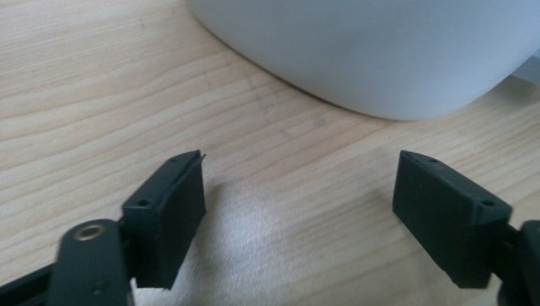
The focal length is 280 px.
The estimated depth of the spot at (400, 250) from the camera is 3.8 inches.
For the spot at (143, 42) versus the spot at (293, 130), the deeper object is the spot at (143, 42).
Measured from the camera, the farther of the spot at (336, 161) and the spot at (274, 283) is the spot at (336, 161).
The camera sees the spot at (414, 37) at a depth of 3.3 inches.
The vector from the spot at (143, 42) to the spot at (447, 244) has a length of 6.1 inches.
In camera coordinates, the spot at (447, 244) has a depth of 2.7 inches.
